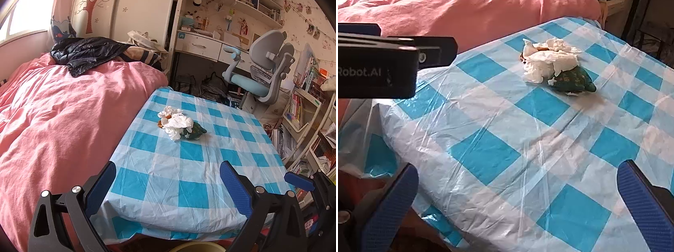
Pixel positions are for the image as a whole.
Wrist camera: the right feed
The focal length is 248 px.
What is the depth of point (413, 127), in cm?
24.4
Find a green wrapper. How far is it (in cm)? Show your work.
Location: (573, 82)
Opposite edges: (566, 71), (575, 94)
Span in the image = sqrt((575 - 566)^2 + (94 - 71)^2) = 25 px
Physical span ≈ 3.5 cm
Depth = focal length * physical span / span in the image = 248 * 3.5 / 25 = 34.7 cm
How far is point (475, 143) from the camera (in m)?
0.248
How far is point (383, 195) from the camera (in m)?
0.076
